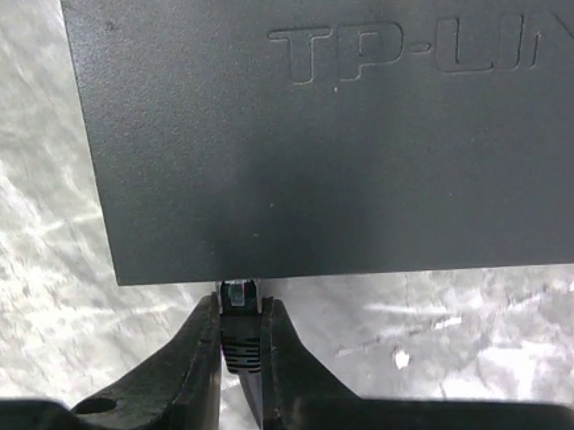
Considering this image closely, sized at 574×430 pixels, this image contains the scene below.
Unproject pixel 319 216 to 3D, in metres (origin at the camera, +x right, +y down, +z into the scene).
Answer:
(0.007, 0.001, 0.114)

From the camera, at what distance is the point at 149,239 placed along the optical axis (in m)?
0.116

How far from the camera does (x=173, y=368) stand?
90mm

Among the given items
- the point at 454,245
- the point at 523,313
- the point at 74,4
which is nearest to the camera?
the point at 74,4

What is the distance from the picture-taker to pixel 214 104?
104mm

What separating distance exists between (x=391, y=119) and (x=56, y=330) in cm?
11.9

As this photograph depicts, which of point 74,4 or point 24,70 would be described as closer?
point 74,4

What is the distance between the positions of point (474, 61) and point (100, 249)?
0.107 meters

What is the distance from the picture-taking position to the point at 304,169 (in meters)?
0.109

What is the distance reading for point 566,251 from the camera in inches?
4.73

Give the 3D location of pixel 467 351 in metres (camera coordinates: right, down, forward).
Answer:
(0.055, 0.042, 0.160)

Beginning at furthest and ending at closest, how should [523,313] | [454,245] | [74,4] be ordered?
1. [523,313]
2. [454,245]
3. [74,4]

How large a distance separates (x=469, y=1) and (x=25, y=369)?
0.161m

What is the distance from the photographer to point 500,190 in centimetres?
11.0

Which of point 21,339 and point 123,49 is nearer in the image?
point 123,49

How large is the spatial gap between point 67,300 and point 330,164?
0.094 metres

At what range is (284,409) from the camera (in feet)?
0.231

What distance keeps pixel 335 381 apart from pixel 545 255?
0.208 feet

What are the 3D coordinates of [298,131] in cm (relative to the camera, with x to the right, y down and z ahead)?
(0.2, -1.7, 10.6)

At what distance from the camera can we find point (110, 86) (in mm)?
102

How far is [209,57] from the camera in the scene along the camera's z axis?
10.0 centimetres
